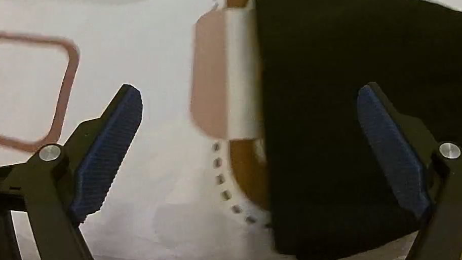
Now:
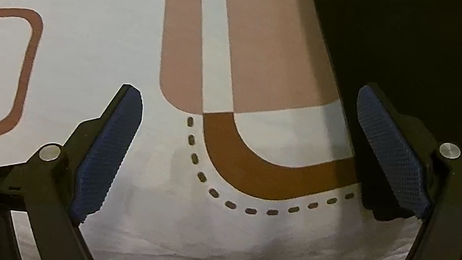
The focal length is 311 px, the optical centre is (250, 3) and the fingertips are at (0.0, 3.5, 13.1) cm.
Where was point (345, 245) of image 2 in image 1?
out of view
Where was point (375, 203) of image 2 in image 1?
[380, 223]
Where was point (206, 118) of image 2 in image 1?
[230, 144]
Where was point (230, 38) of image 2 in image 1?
[253, 72]
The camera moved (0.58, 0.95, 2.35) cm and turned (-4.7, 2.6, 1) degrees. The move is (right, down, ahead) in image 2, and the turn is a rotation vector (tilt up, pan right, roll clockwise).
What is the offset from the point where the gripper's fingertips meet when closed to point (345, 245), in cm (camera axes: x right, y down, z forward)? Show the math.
Same point in image 1: out of view, so can't triangulate
Depth by eye ≈ 13.8 cm
Right of the camera ≈ 5.7 cm
Down from the camera ≈ 14.5 cm
Offset = (right, down, depth) − fingertips = (5.7, 14.5, 13.8) − (0.0, 3.5, 13.1) = (5.7, 11.0, 0.7) cm
Between the fingers? no
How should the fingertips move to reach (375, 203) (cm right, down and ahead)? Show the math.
Same point in image 1: (380, 223)
Lens distortion: too large to triangulate
Depth by eye ≈ 14.9 cm
Right of the camera ≈ 7.6 cm
Down from the camera ≈ 12.1 cm
Offset = (right, down, depth) − fingertips = (7.6, 12.1, 14.9) − (0.0, 3.5, 13.1) = (7.6, 8.6, 1.8) cm
Between the fingers? no
